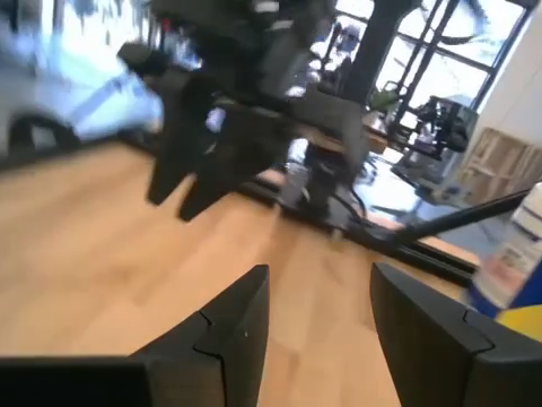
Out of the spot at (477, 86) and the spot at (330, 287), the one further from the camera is the spot at (477, 86).
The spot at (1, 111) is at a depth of 101 inches.
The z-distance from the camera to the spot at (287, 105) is 8 inches.
